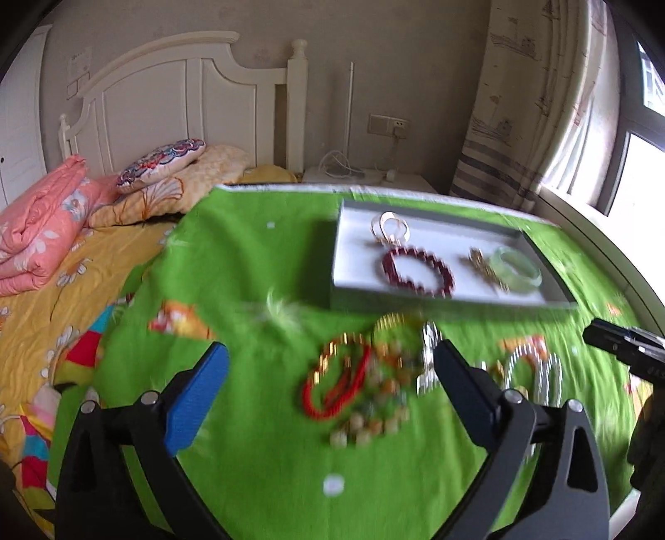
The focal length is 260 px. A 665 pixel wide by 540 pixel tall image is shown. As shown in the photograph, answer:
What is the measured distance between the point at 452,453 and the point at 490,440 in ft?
0.33

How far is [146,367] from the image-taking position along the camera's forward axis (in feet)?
0.49

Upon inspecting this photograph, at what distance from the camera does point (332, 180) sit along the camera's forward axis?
0.87m

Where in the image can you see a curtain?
(532, 104)

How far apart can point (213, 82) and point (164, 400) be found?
1141 mm

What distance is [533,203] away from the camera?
0.54 metres

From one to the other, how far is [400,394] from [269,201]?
1.084 ft

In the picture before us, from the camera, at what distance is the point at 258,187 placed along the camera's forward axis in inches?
16.60

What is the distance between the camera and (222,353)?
0.333ft

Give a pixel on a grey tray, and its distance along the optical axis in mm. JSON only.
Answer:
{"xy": [416, 301], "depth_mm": 196}

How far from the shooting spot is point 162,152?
2.238 ft

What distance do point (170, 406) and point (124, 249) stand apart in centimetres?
71.5

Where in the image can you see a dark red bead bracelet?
(418,270)

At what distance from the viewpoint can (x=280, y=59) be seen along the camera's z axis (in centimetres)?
72.6

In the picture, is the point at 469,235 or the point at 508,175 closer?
the point at 469,235

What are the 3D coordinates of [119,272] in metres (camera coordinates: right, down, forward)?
(-0.505, -0.002, 0.455)

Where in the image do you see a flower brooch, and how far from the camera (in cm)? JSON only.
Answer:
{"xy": [486, 266], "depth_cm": 26.0}

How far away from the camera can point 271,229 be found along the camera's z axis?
313mm

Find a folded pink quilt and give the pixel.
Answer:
(37, 233)

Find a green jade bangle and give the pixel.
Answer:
[515,270]

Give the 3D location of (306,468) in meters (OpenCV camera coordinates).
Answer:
(-0.015, 0.113, 0.117)

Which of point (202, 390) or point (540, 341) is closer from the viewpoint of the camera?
point (202, 390)

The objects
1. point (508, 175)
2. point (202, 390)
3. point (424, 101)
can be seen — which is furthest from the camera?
point (424, 101)
